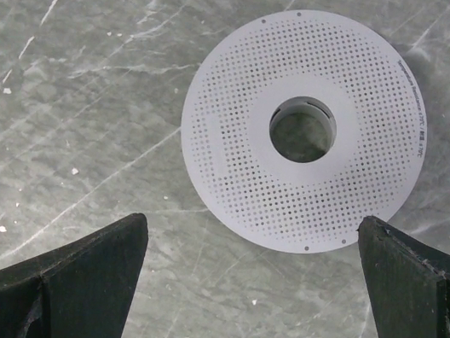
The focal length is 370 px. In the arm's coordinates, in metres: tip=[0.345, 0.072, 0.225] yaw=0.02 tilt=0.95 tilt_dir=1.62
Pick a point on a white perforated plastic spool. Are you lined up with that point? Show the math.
White perforated plastic spool: at (303, 53)
Going straight down, the gripper lands at: (269, 215)
Offset right in the image ≈ 0.029 m
Offset up in the image ≈ 0.132 m
Image right, in the arm's axes = (cos(yaw), sin(yaw)) = (cos(0.02), sin(0.02)) = (1.000, 0.020)
Image up, in the arm's axes = (-sin(yaw), cos(yaw)) = (-0.020, 1.000)
Move = offset right · image right + offset up · image up = 0.029 · (1.000, 0.020) + 0.132 · (-0.020, 1.000) = (0.026, 0.133) m
New position = tip + move = (0.345, 0.072) + (0.026, 0.133) = (0.371, 0.205) m
Distance to move = √(0.026² + 0.133²) = 0.136 m
Lined up (within 0.02 m)? 0.136 ≥ 0.02, so no
